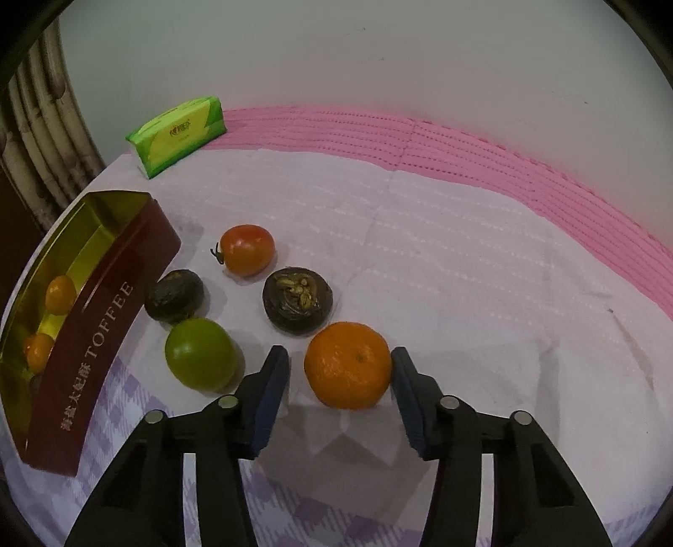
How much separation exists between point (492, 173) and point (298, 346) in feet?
0.817

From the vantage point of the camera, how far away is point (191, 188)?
8.92 inches

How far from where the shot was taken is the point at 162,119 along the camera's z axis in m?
0.230

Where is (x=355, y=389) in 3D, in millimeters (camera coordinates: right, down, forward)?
(7, 41, 96)

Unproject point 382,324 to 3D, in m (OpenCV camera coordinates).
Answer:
(0.024, 0.022, 0.139)

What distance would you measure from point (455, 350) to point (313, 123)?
0.306m

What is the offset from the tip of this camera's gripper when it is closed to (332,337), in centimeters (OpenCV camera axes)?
(-0.3, -1.5, -2.4)

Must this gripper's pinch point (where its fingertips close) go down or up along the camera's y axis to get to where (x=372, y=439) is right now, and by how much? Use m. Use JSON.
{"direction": "down", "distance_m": 0.037}

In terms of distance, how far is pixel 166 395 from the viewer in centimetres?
11.7

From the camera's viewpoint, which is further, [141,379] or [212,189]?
[212,189]

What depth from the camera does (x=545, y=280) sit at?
0.478 ft

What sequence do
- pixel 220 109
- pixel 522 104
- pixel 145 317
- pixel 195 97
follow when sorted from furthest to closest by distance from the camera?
pixel 195 97
pixel 220 109
pixel 522 104
pixel 145 317

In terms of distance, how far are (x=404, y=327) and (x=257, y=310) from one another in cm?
8.4

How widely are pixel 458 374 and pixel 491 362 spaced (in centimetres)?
2.2

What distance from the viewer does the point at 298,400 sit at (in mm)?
118

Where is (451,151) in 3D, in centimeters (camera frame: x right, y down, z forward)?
(12.6, -14.8, 24.2)

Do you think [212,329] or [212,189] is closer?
[212,329]

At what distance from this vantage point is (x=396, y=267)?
159mm

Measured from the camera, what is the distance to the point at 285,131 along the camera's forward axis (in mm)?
282

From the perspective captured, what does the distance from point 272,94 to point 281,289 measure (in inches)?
14.79

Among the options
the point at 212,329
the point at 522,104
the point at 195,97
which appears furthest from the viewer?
the point at 195,97

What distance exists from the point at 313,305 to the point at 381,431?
7.0cm

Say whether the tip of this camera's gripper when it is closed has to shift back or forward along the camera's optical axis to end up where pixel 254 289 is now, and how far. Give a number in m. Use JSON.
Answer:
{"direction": "forward", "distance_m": 0.026}

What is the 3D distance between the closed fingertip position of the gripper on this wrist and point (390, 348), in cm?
2.7

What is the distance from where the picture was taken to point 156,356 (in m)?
0.130

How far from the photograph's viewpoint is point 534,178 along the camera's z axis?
8.59 inches

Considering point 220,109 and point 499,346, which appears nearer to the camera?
point 499,346
